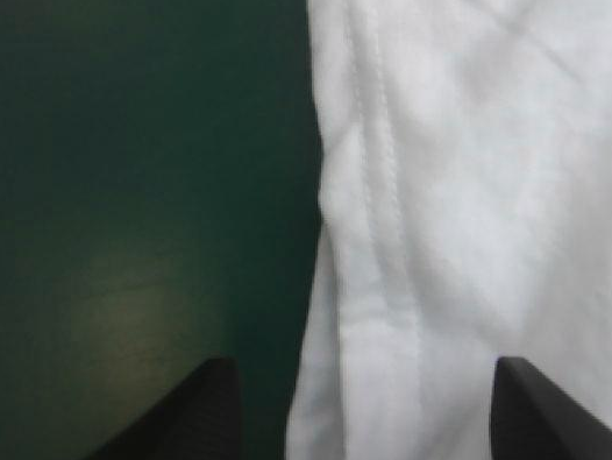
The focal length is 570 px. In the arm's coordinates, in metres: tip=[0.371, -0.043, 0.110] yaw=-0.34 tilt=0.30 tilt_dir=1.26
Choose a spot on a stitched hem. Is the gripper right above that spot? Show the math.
Stitched hem: pixel (388, 195)
Going straight down, the gripper lands at: (371, 384)
Offset right in the image ≈ 0.004 m
Offset up in the image ≈ 0.042 m
Image right, in the arm's axes = (cos(yaw), sin(yaw)) = (cos(-0.34), sin(-0.34)) = (0.943, -0.333)
Image up, in the arm's axes = (-sin(yaw), cos(yaw)) = (0.333, 0.943)
Move = offset right · image right + offset up · image up = 0.004 · (0.943, -0.333) + 0.042 · (0.333, 0.943) = (0.018, 0.038) m
New position = tip + move = (0.371, -0.043) + (0.018, 0.038) = (0.389, -0.005) m
Distance to move = √(0.018² + 0.038²) = 0.042 m
Lined up (within 0.02 m)? 0.042 ≥ 0.02, so no
